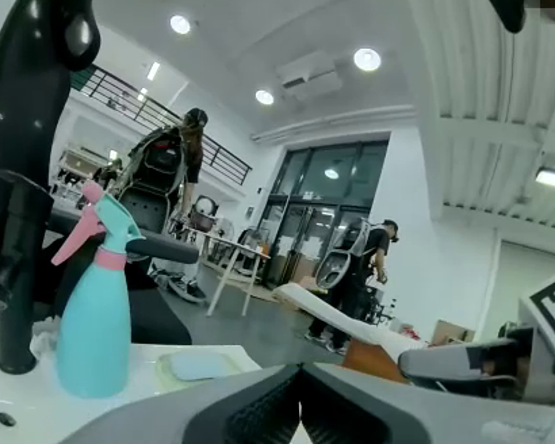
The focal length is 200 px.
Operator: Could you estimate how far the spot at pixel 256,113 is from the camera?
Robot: 6166 mm
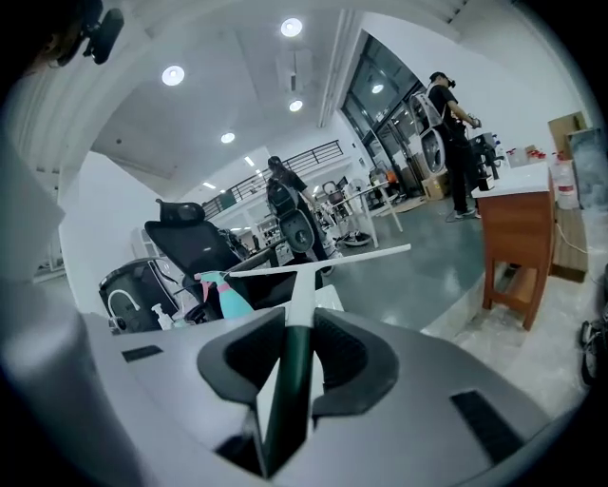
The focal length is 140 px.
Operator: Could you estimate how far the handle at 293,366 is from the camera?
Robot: 78 mm
